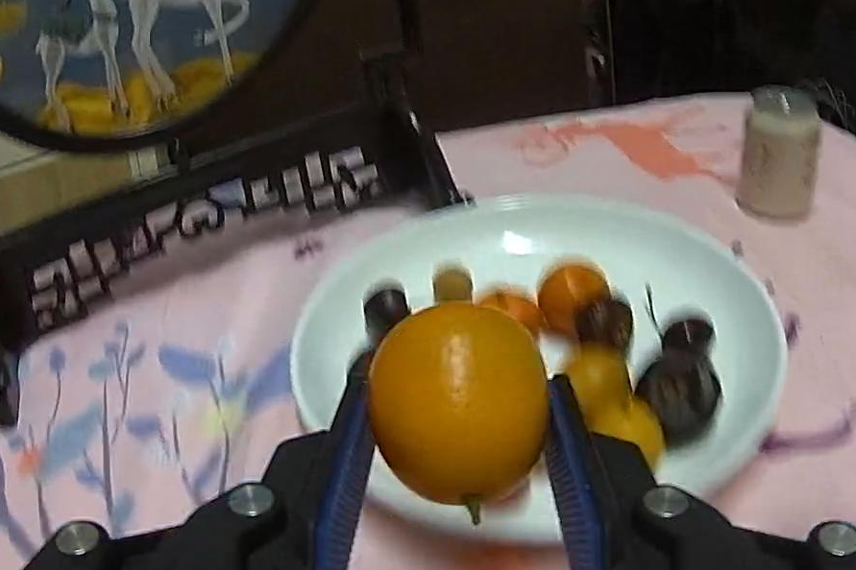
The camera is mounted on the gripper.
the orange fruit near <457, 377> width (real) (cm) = 3.5
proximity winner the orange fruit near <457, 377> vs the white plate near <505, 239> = orange fruit
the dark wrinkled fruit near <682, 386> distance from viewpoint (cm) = 24.3
